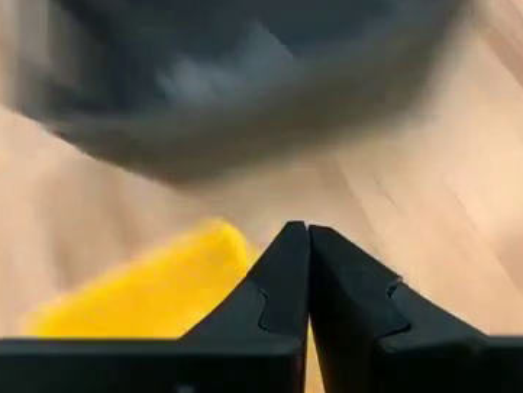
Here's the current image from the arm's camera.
Q: Estimate the camera's range to the yellow basket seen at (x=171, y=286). [cm] No need to be exact.
A: 23
Q: Distance and direction, both horizontal and vertical, from the gripper's aim to the yellow basket? [cm] No need to be exact.
A: 6 to the left / 9 down
